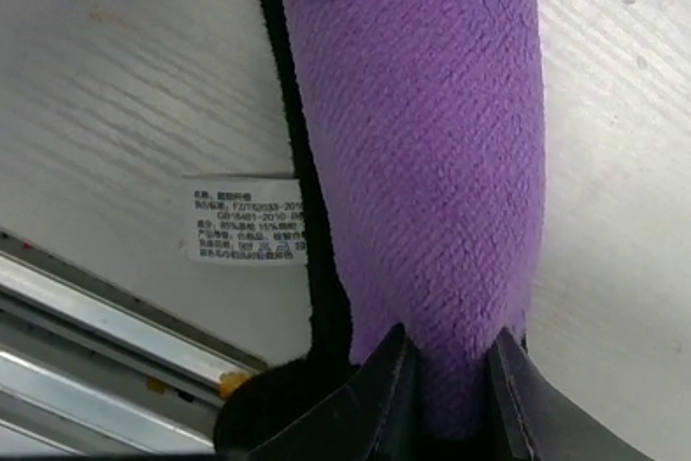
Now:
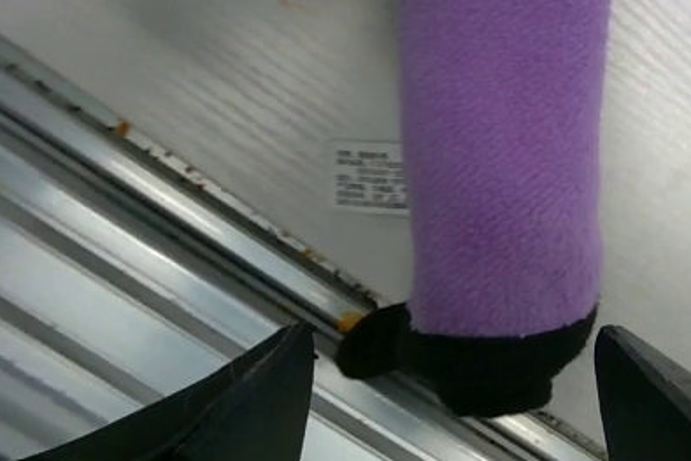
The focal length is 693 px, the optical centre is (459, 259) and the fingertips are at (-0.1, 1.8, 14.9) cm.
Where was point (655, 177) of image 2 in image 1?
[565, 192]
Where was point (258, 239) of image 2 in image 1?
[107, 300]
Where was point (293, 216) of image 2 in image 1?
[143, 273]
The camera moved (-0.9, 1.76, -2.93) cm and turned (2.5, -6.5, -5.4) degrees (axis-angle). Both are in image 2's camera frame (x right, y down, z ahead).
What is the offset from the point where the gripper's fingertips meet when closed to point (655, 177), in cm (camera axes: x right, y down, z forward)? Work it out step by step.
In image 1: (565, 192)
Lens distortion: small
Without the rotation = (565, 192) rotated by (-2.5, 6.5, 5.4) degrees = (651, 235)
Disparity in y = 235 - 177 = 58 px
Pixels from centre = 235 - 259 = -24 px
Depth = (focal length * move down - pixels from centre * move ahead) / disparity = (693 * 1.76 - (-24) * (-2.93)) / 58 = (1219.68 - 70.32) / 58 = 1149.36 / 58 = 19.8 cm
Right of the camera = (x - centre x) * depth / focal length = (655 - 459) * 19.8 / 693 = 5.6 cm
Down from the camera = (y - centre y) * depth / focal length = (177 - 259) * 19.8 / 693 = -2.3 cm
From the fingertips = (right, down, depth) - fingertips = (5.6, -2.3, 19.8) - (-0.1, 1.8, 14.9) = (5.7, -4.1, 4.9) cm
Between the fingers? no
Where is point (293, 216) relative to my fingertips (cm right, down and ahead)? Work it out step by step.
In image 1: (143, 273)
Lens distortion: small
Without the rotation = (143, 273) rotated by (-2.5, 6.5, 5.4) degrees = (232, 277)
Disparity in x = 232 - 293 = -61 px
Pixels from centre = 232 - 459 = -227 px
Depth = (focal length * move right - pixels from centre * move ahead) / disparity = (693 * (-0.9) - (-227) * (-2.93)) / (-61) = (-623.7 - 665.11) / (-61) = -1288.81 / (-61) = 21.1 cm
Right of the camera = (x - centre x) * depth / focal length = (293 - 459) * 21.1 / 693 = -5.1 cm
Down from the camera = (y - centre y) * depth / focal length = (216 - 259) * 21.1 / 693 = -1.3 cm
From the fingertips = (right, down, depth) - fingertips = (-5.1, -1.3, 21.1) - (-0.1, 1.8, 14.9) = (-5.0, -3.1, 6.2) cm
Between the fingers? no
